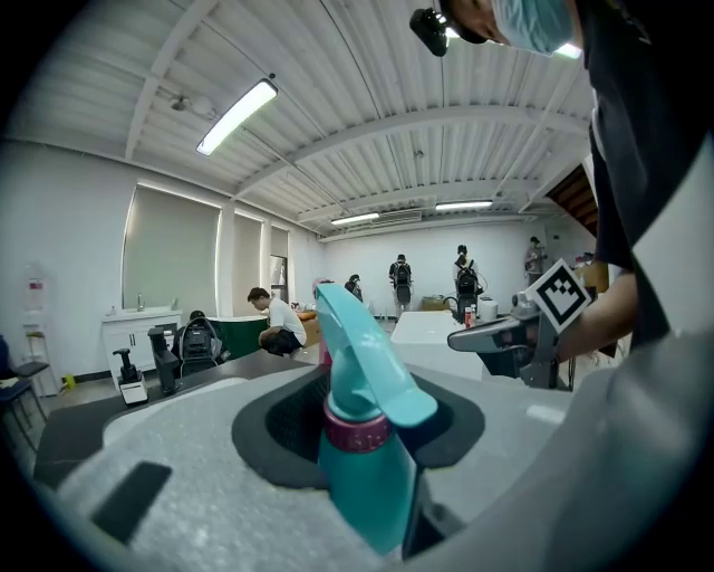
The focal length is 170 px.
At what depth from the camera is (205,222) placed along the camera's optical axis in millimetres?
2316

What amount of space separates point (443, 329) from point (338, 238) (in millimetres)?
4152

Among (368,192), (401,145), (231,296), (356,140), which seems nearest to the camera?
(356,140)

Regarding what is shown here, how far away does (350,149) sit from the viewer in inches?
80.83

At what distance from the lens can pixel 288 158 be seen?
2.024 meters

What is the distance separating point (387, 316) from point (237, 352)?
3.797 meters

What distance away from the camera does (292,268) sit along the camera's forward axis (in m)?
4.323

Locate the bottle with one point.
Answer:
(364, 448)

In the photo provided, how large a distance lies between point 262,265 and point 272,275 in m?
0.509

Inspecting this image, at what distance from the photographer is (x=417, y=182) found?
2.915m

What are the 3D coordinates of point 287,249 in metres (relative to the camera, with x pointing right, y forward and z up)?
(-1.900, 4.332, 0.878)

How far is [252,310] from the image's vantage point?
127.18 inches

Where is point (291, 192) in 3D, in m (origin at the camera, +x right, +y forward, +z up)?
(-1.340, 3.082, 1.825)

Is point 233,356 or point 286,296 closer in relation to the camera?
point 233,356

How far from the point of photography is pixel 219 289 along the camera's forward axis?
2558 millimetres

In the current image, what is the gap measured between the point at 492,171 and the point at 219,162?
15.068ft

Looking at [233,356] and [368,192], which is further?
[368,192]

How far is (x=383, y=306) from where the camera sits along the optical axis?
190.82 inches
